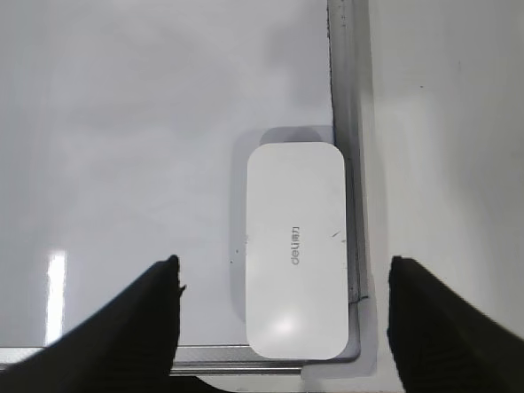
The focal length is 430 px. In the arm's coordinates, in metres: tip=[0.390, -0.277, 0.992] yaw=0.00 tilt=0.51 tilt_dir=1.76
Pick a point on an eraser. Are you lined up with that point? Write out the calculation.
Eraser: pixel (294, 251)
Spot straight below the gripper: (301, 254)
Offset right in the picture ~ -0.004 m
Offset up in the picture ~ 0.002 m
Picture right, in the arm's axes = (cos(yaw), sin(yaw)) = (cos(0.00), sin(0.00)) = (1.000, 0.000)
Picture up, in the arm's axes = (-sin(yaw), cos(yaw)) = (0.000, 1.000)
Move = offset right * picture right + offset up * picture up = -0.004 * (1.000, 0.000) + 0.002 * (0.000, 1.000) = (-0.004, 0.002) m
Target = tip + move = (0.390, -0.277) + (-0.004, 0.002) = (0.386, -0.275) m
Length of the move = sqrt((-0.004)**2 + 0.002**2) = 0.004 m
Lined up (within 0.02 m)? 0.004 < 0.02, so yes
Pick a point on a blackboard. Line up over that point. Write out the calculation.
Blackboard: pixel (297, 195)
Spot straight below the gripper: (301, 254)
Offset right in the picture ~ -0.002 m
Offset up in the picture ~ 0.036 m
Picture right, in the arm's axes = (cos(yaw), sin(yaw)) = (cos(0.00), sin(0.00)) = (1.000, 0.000)
Picture up, in the arm's axes = (-sin(yaw), cos(yaw)) = (0.000, 1.000)
Move = offset right * picture right + offset up * picture up = -0.002 * (1.000, 0.000) + 0.036 * (0.000, 1.000) = (-0.002, 0.036) m
Target = tip + move = (0.390, -0.277) + (-0.002, 0.036) = (0.388, -0.241) m
Length of the move = sqrt((-0.002)**2 + 0.036**2) = 0.036 m
Lined up to begin with (within 0.02 m)? 0.036 >= 0.02, so no
